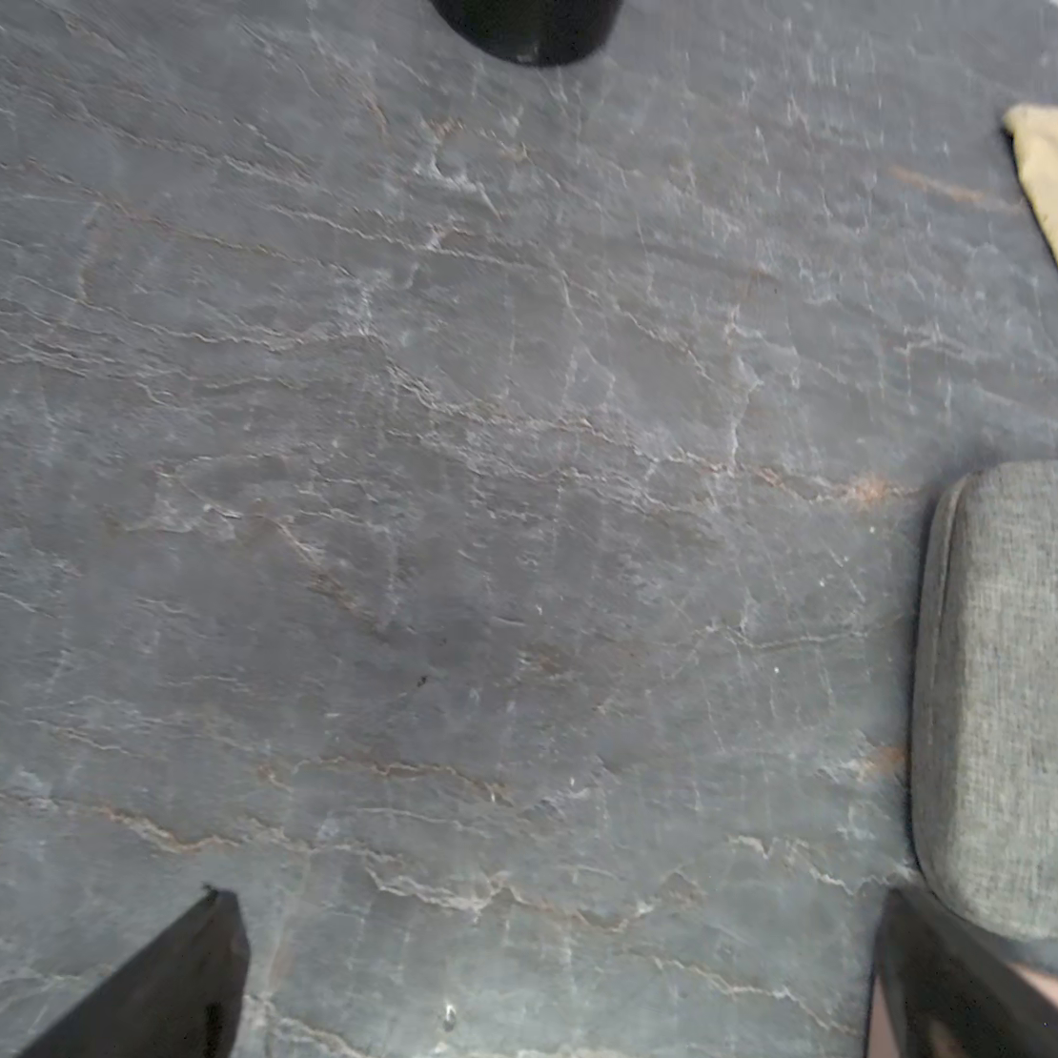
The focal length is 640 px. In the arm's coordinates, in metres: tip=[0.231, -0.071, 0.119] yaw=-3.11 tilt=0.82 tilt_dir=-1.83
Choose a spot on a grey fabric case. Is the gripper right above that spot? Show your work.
Grey fabric case: at (1015, 693)
Where the gripper would land: (443, 852)
Offset right in the image ~ 0.189 m
Offset up in the image ~ 0.045 m
Image right, in the arm's axes = (cos(yaw), sin(yaw)) = (cos(-3.11), sin(-3.11)) = (-1.000, -0.032)
Image up, in the arm's axes = (-sin(yaw), cos(yaw)) = (0.032, -1.000)
Move = offset right * image right + offset up * image up = 0.189 * (-1.000, -0.032) + 0.045 * (0.032, -1.000) = (-0.188, -0.051) m
New position = tip + move = (0.231, -0.071) + (-0.188, -0.051) = (0.043, -0.122) m
Distance to move = sqrt((-0.188)**2 + (-0.051)**2) = 0.195 m
Lined up (within 0.02 m)? 0.195 >= 0.02, so no
